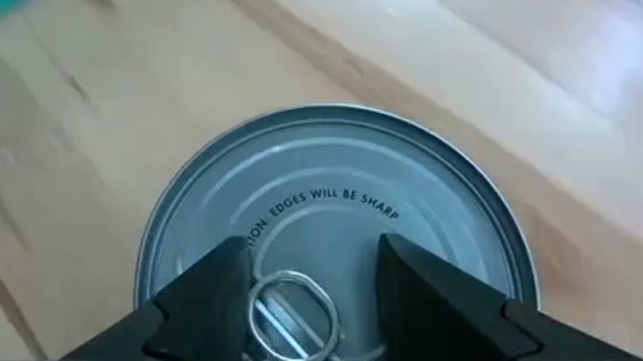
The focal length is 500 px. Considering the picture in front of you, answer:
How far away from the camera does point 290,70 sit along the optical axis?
0.162 metres

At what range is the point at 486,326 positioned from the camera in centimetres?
6.7

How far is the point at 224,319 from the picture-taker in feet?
0.250

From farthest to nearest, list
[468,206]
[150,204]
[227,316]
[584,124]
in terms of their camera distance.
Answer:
[584,124] → [150,204] → [468,206] → [227,316]

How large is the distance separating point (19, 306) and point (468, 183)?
11.9 cm

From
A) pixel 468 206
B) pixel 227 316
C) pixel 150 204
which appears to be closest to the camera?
pixel 227 316

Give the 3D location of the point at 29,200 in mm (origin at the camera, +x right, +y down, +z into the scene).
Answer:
(-85, 6, 136)

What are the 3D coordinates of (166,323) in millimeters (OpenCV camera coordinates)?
(-21, 19, 65)

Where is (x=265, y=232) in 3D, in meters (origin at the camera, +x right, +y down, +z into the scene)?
(-0.013, 0.012, 0.110)

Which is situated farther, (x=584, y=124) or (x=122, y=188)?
(x=584, y=124)

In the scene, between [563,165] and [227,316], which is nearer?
[227,316]

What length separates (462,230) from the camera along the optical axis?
0.114 m

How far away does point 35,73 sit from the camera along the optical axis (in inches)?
6.04

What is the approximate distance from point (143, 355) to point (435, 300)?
0.145 ft

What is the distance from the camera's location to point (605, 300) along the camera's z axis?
5.50 inches

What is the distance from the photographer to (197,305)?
7.1 centimetres

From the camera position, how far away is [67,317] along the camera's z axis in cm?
12.4

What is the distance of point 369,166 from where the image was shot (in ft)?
0.380

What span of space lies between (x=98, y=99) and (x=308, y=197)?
0.084 m

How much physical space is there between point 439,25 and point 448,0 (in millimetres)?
12

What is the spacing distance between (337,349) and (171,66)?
104 mm

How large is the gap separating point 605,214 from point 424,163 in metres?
0.068

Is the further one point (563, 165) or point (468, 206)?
point (563, 165)
